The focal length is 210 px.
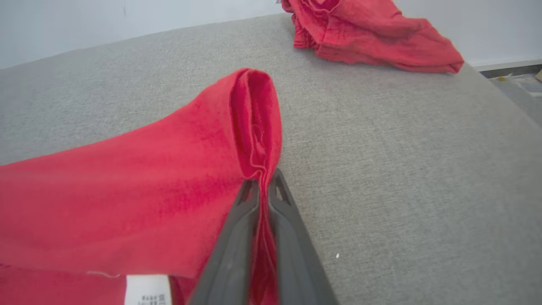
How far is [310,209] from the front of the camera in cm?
13.2

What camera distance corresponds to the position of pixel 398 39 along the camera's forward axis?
0.628 ft

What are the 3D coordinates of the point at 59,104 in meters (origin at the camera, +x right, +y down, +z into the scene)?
(-0.213, -0.065, 0.204)

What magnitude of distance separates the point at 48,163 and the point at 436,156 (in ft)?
0.950

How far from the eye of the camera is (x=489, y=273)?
0.347ft

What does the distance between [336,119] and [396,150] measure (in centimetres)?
5.1

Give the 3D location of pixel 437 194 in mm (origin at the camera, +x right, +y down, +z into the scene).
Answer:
(108, 17, 133)

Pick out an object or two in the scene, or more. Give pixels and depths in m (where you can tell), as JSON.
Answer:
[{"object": "white label", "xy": [148, 290]}, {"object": "garment", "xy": [127, 191], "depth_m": 0.138}]

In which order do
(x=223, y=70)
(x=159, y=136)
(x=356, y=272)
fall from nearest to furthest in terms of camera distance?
(x=356, y=272) < (x=159, y=136) < (x=223, y=70)

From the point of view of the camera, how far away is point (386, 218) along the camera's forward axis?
4.97 inches

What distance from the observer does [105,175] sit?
0.474 feet

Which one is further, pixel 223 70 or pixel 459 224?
pixel 223 70

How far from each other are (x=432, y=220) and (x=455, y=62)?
0.178 meters

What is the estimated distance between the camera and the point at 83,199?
135 millimetres

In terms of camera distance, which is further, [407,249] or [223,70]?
[223,70]

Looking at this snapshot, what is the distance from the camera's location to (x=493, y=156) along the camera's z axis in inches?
5.77

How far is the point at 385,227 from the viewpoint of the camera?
4.87 inches

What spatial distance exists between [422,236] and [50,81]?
1.304 feet
